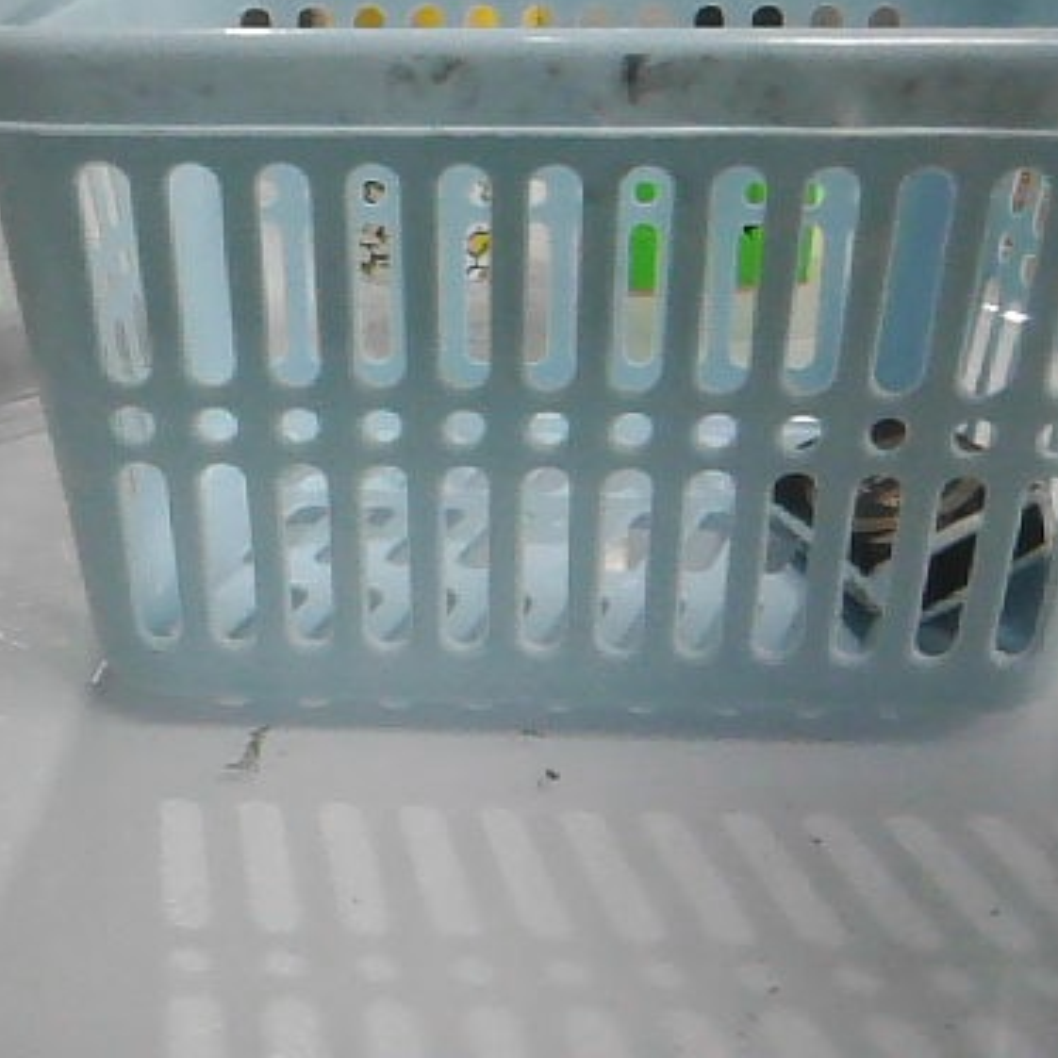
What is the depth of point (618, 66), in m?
0.259
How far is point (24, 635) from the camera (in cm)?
40.1
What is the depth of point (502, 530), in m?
0.330
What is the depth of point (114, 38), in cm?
26.2
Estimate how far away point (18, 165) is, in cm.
30.0
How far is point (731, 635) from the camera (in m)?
0.341
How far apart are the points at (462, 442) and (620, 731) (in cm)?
9.7
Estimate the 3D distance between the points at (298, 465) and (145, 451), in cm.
3.6
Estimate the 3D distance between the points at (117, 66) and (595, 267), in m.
0.106
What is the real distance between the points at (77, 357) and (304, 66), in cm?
9.6
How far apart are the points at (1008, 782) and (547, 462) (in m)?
0.142
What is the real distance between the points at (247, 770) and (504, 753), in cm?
6.5
